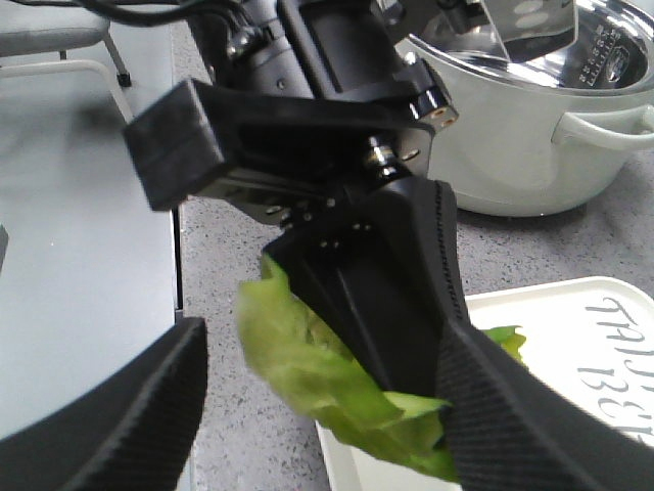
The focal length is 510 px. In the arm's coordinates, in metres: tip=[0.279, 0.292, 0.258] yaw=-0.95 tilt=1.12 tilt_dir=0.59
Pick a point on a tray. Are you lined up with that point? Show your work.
Tray: pixel (587, 327)
Where the gripper would land if lowered straight down: (320, 396)
Offset right in the image ≈ 0.209 m
Offset up in the image ≈ 0.146 m
Image right, in the arm's axes = (cos(yaw), sin(yaw)) = (cos(-0.95), sin(-0.95)) = (0.582, -0.813)
Image up, in the arm's axes = (-sin(yaw), cos(yaw)) = (0.813, 0.582)
Move = offset right · image right + offset up · image up = 0.209 · (0.582, -0.813) + 0.146 · (0.813, 0.582) = (0.240, -0.085) m
Target = tip + move = (0.279, 0.292) + (0.240, -0.085) = (0.519, 0.207) m
Distance to move = √(0.240² + (-0.085)²) = 0.255 m
Lined up (within 0.02 m)? 0.255 ≥ 0.02, so no
